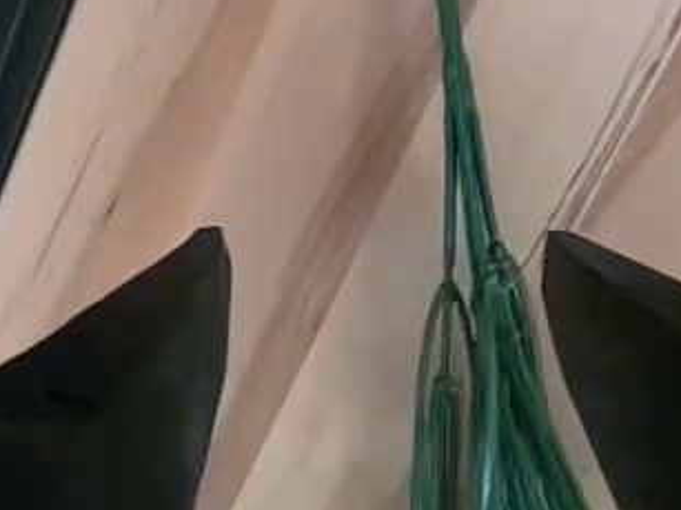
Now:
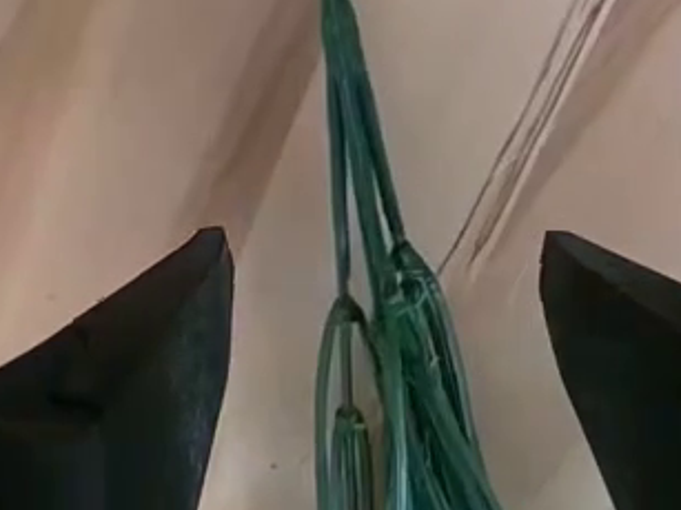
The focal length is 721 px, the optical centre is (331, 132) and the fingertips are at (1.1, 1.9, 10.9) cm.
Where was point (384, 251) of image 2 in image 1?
[483, 246]
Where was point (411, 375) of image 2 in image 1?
[501, 344]
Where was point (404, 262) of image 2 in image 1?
[498, 256]
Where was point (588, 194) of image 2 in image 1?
[643, 215]
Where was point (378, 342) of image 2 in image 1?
[474, 318]
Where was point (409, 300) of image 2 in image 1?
[501, 284]
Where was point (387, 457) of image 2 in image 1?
[474, 417]
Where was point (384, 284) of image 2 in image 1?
[483, 271]
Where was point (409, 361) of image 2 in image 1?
[500, 332]
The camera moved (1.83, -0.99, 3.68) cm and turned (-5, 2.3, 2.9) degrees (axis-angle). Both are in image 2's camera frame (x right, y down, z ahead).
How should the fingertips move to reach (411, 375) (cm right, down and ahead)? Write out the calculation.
Same point in image 1: (501, 344)
Lens distortion: small
Corrected for the turn = (501, 344) rotated by (5, -2.3, -2.9) degrees = (476, 268)
Disparity in y = 268 - 375 = -107 px
Pixels from centre = 268 - 132 = 136 px
Depth = (focal length * move down - pixels from centre * move ahead) / disparity = (721 * (-0.99) - 136 * 3.68) / (-107) = (-713.79 - 500.48) / (-107) = -1214.27 / (-107) = 11.3 cm
Right of the camera = (x - centre x) * depth / focal length = (411 - 331) * 11.3 / 721 = 1.3 cm
Down from the camera = (y - centre y) * depth / focal length = (375 - 132) * 11.3 / 721 = 3.8 cm
Offset = (right, down, depth) - fingertips = (1.3, 3.8, 11.3) - (1.1, 1.9, 10.9) = (0.2, 1.9, 0.4) cm
Would closing now pinch that exact spot? no
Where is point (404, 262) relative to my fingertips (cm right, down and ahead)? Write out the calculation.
Same point in image 1: (498, 256)
Lens distortion: small
Corrected for the turn = (498, 256) rotated by (5, -2.3, -2.9) degrees = (471, 184)
Disparity in y = 184 - 262 = -78 px
Pixels from centre = 184 - 132 = 52 px
Depth = (focal length * move down - pixels from centre * move ahead) / disparity = (721 * (-0.99) - 52 * 3.68) / (-78) = (-713.79 - 191.36) / (-78) = -905.15 / (-78) = 11.6 cm
Right of the camera = (x - centre x) * depth / focal length = (404 - 331) * 11.6 / 721 = 1.2 cm
Down from the camera = (y - centre y) * depth / focal length = (262 - 132) * 11.6 / 721 = 2.1 cm
Offset = (right, down, depth) - fingertips = (1.2, 2.1, 11.6) - (1.1, 1.9, 10.9) = (0.1, 0.2, 0.7) cm
Would closing now pinch that exact spot? maybe
